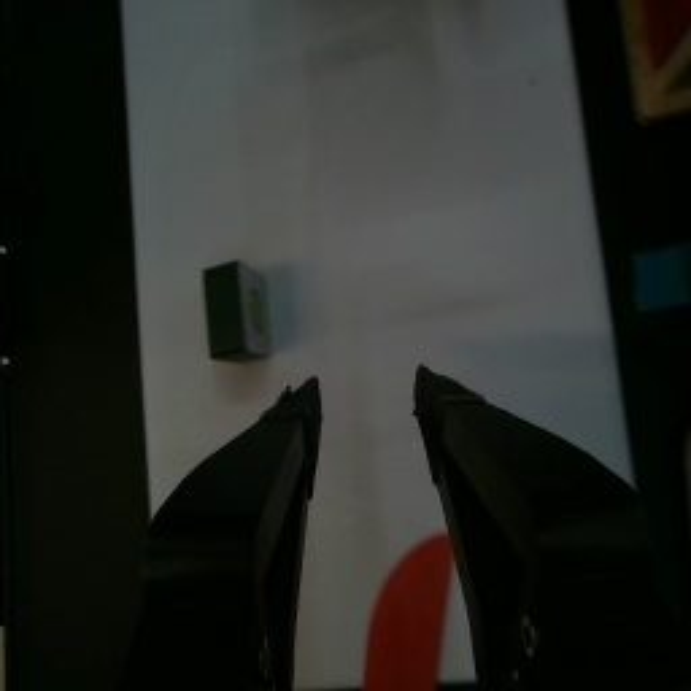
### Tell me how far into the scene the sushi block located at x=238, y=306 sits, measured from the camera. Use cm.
~21.5cm.

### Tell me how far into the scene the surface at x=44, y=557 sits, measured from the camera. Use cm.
~26.6cm.

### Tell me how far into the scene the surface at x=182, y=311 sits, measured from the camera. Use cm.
~25.9cm.

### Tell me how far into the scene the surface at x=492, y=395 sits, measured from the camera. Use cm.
~22.5cm.

